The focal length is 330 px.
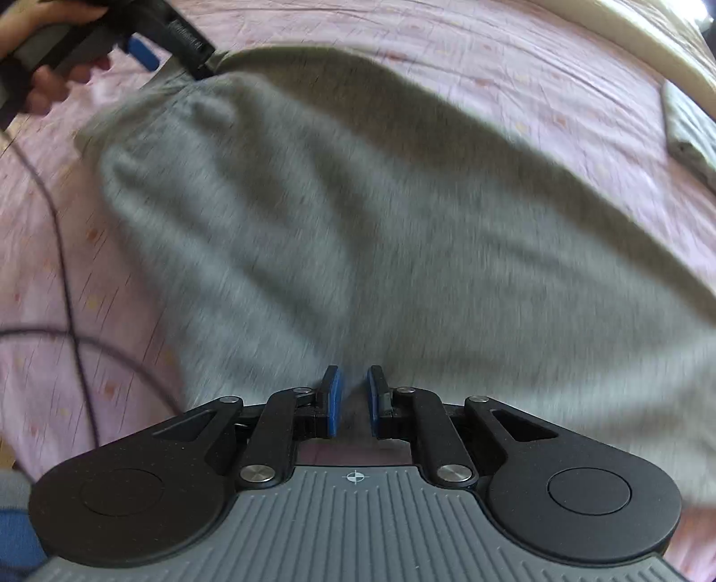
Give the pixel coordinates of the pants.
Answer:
[381,215]

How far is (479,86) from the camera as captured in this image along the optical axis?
0.23 meters

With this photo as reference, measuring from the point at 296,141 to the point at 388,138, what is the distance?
5.8 cm

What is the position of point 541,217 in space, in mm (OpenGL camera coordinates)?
(117, 51, -181)

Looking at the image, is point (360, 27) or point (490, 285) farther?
point (360, 27)

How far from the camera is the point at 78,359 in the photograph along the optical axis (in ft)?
0.49

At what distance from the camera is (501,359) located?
0.510ft

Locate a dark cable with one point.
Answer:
(62, 251)

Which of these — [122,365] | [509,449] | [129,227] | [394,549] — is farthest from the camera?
[129,227]

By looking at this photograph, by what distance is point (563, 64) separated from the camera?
0.858ft

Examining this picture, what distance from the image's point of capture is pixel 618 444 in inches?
5.34

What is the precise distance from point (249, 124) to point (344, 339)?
0.505ft

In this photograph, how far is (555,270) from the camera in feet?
0.56

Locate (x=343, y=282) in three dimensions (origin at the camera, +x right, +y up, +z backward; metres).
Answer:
(-0.005, 0.008, -0.168)

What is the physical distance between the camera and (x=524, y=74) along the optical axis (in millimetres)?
244

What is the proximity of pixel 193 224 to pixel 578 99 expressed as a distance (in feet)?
1.21

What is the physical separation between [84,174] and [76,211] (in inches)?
1.41

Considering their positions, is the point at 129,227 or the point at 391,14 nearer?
the point at 129,227

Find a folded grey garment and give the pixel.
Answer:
[689,130]

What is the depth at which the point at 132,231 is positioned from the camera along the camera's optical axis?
17.1 cm
